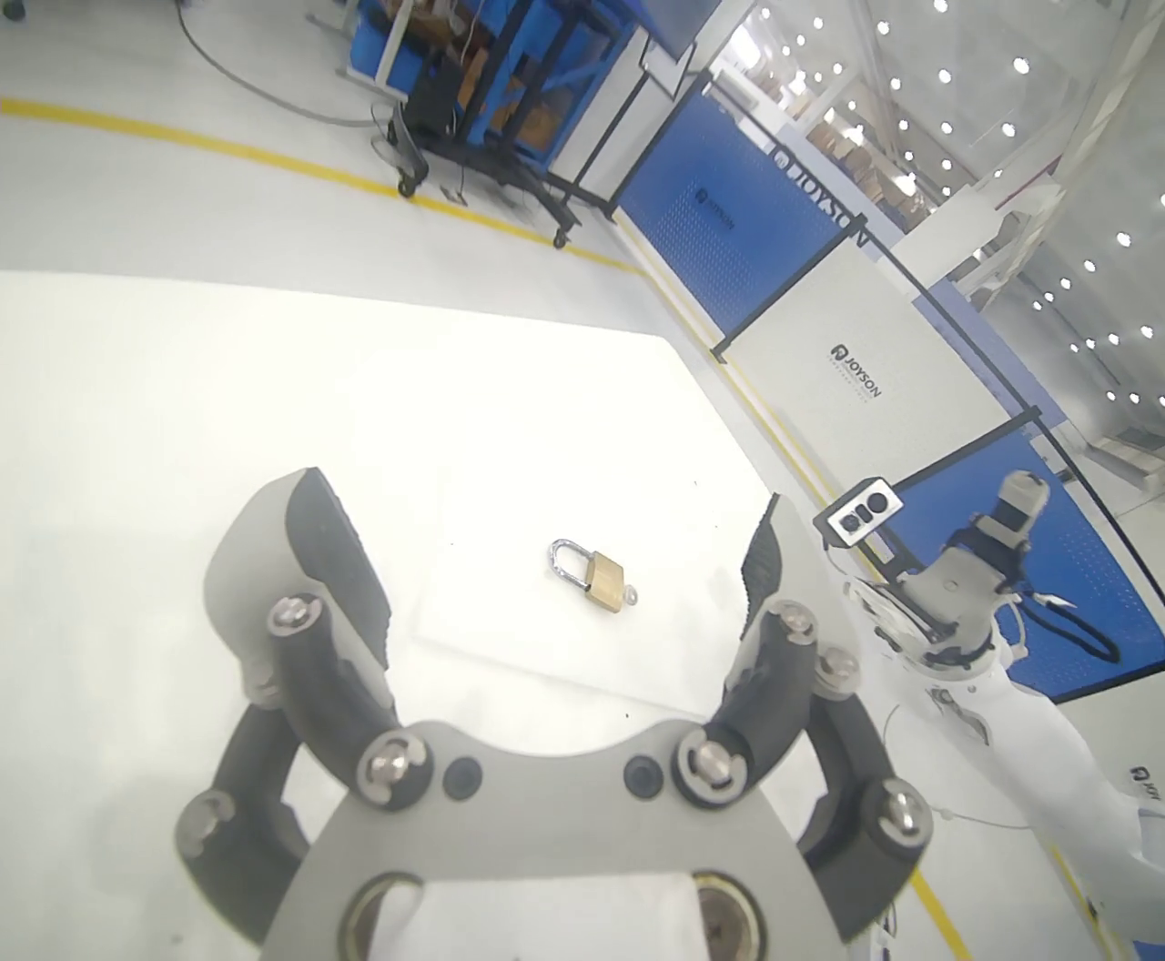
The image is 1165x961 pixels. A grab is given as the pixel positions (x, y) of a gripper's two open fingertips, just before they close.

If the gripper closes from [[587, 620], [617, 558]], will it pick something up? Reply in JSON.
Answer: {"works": true}

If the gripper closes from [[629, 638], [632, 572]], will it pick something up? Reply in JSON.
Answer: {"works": false, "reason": "misses"}

